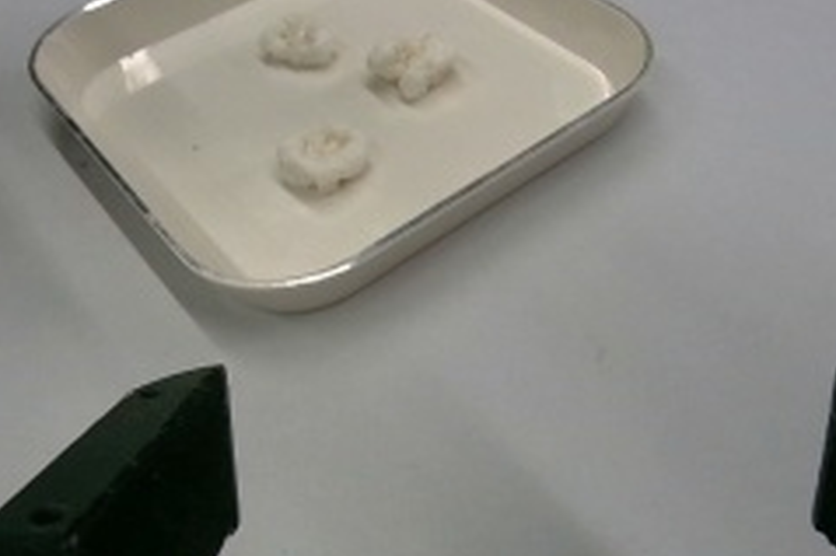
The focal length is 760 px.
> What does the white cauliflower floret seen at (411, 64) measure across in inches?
0.7 in
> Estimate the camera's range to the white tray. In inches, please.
9.7 in
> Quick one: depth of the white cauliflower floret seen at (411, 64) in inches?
9.1 in
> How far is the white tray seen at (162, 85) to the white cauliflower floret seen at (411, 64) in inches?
3.3 in
